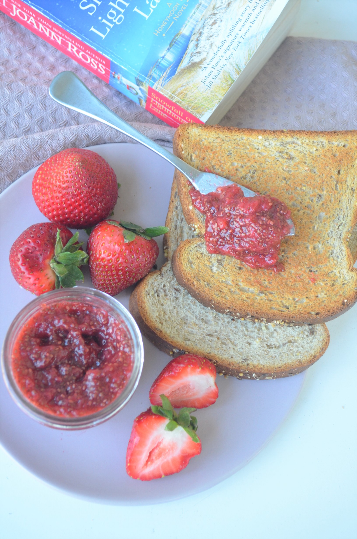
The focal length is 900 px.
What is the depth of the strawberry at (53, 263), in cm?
48.3
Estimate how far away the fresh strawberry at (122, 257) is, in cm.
49.2
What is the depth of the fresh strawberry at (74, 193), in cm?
49.5
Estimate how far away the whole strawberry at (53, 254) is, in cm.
48.3
